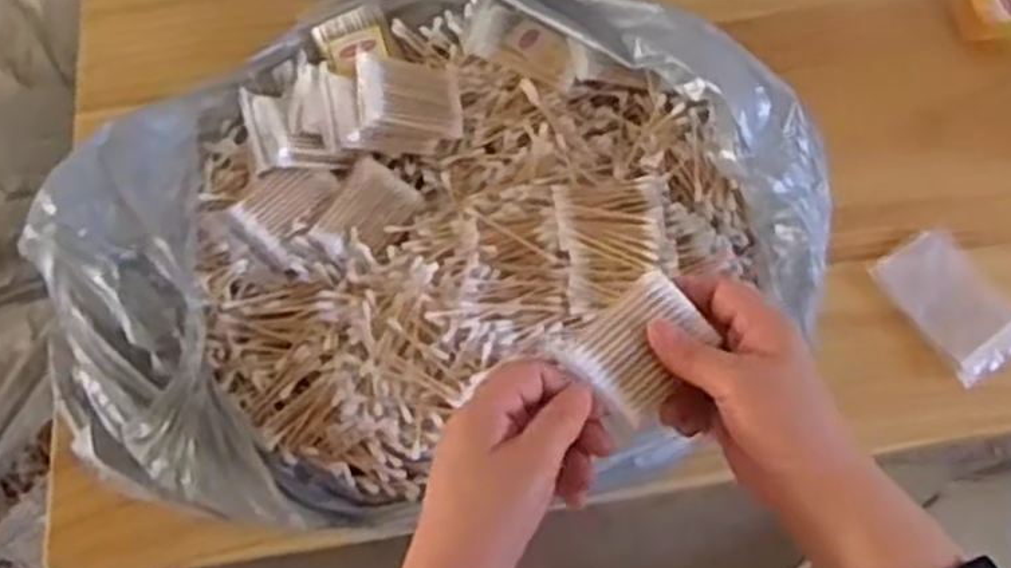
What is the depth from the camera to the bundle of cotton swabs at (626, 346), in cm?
53.6
